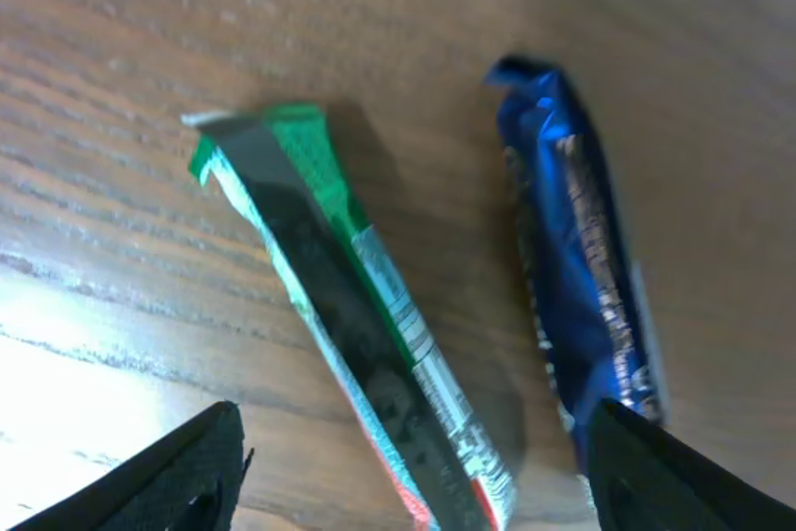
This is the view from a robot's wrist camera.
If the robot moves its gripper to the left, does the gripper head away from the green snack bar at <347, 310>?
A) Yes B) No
B
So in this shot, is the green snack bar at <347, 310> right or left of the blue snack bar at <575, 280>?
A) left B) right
A
